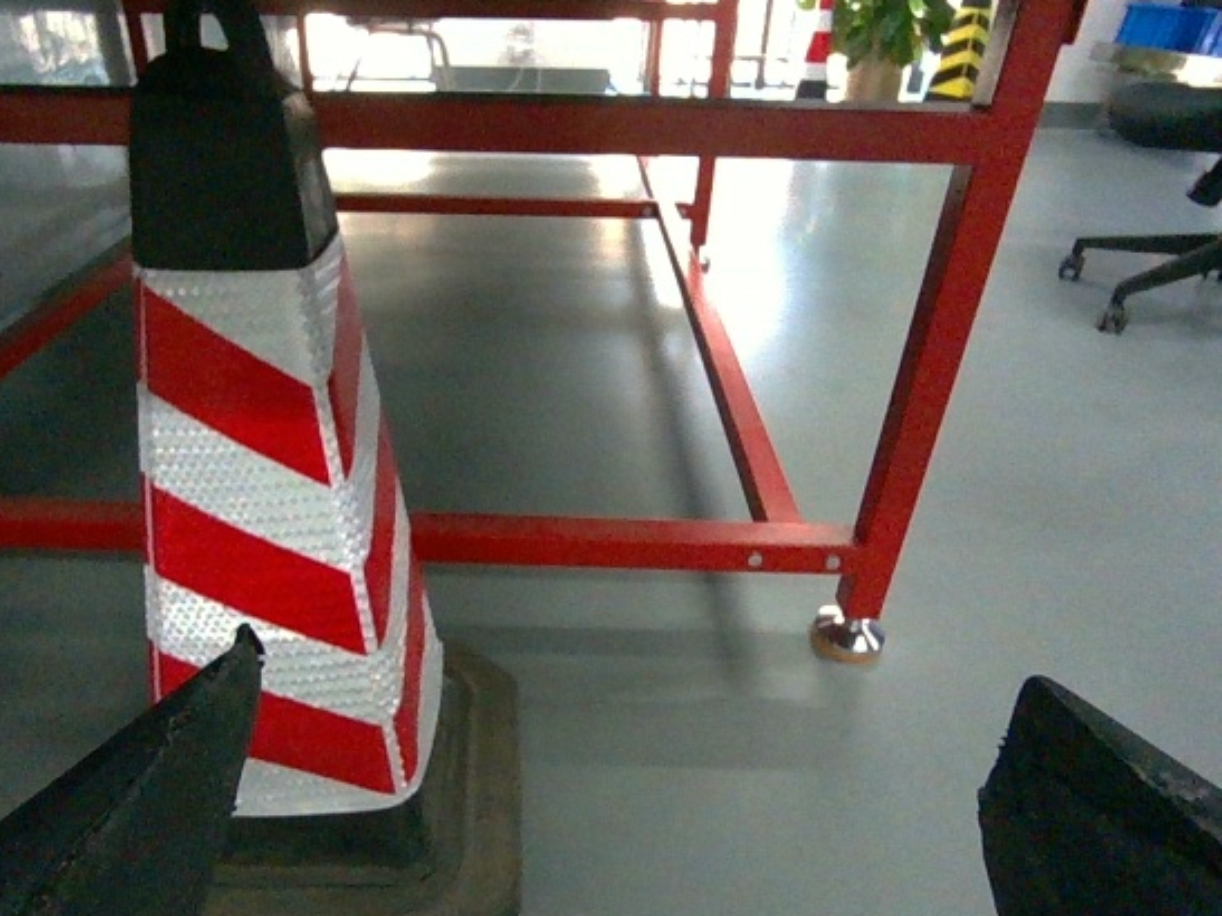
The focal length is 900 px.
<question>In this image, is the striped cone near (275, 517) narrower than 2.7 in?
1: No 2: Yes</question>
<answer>1: No</answer>
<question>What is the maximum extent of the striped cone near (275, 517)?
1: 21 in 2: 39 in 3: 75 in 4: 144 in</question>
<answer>1: 21 in</answer>
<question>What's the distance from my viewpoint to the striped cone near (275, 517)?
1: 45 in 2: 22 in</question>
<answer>2: 22 in</answer>
